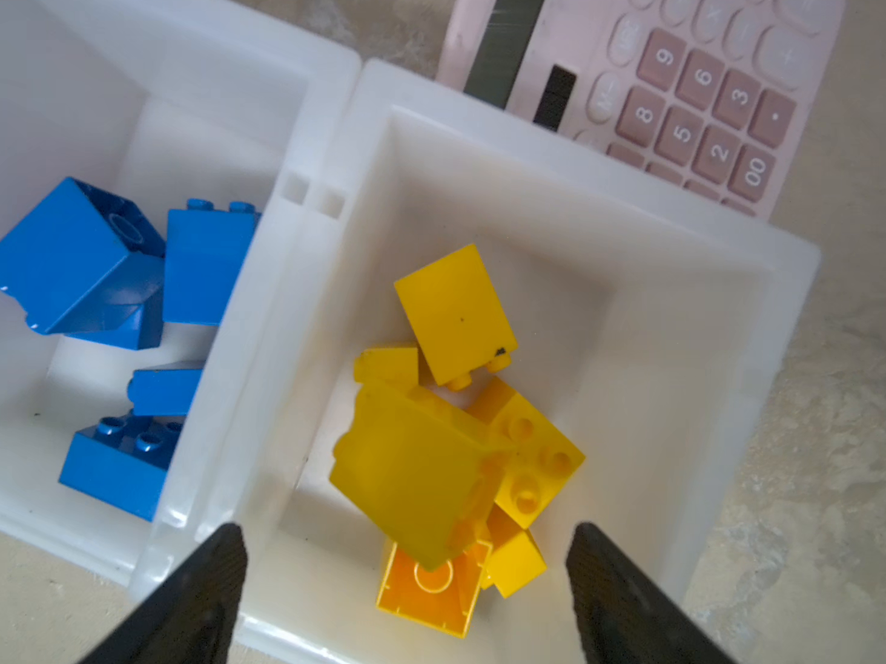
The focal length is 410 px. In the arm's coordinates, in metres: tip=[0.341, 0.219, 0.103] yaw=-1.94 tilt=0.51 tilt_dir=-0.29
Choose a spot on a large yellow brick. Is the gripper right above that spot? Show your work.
Large yellow brick: at (412, 471)
Going straight down, the gripper lands at: (405, 527)
Offset right in the picture ≈ 0.003 m
Offset up in the picture ≈ 0.013 m
Picture right, in the arm's axes = (cos(yaw), sin(yaw)) = (cos(-1.94), sin(-1.94)) = (-0.361, -0.933)
Picture up, in the arm's axes = (-sin(yaw), cos(yaw)) = (0.933, -0.361)
Move = offset right × picture right + offset up × picture up = 0.003 × (-0.361, -0.933) + 0.013 × (0.933, -0.361) = (0.011, -0.007) m
Target = tip + move = (0.341, 0.219) + (0.011, -0.007) = (0.352, 0.212) m
Length of the move = √(0.011² + (-0.007)²) = 0.013 m
Lined up (within 0.02 m)? 0.013 < 0.02, so yes
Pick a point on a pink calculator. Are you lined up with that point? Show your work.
Pink calculator: at (714, 88)
Going straight down, the gripper lands at: (405, 527)
Offset right in the picture ≈ 0.118 m
Offset up in the picture ≈ 0.137 m
Picture right, in the arm's axes = (cos(yaw), sin(yaw)) = (cos(-1.94), sin(-1.94)) = (-0.361, -0.933)
Picture up, in the arm's axes = (-sin(yaw), cos(yaw)) = (0.933, -0.361)
Move = offset right × picture right + offset up × picture up = 0.118 × (-0.361, -0.933) + 0.137 × (0.933, -0.361) = (0.085, -0.160) m
Target = tip + move = (0.341, 0.219) + (0.085, -0.160) = (0.426, 0.059) m
Length of the move = √(0.085² + (-0.160)²) = 0.181 m
Lined up (within 0.02 m)? 0.181 ≥ 0.02, so no
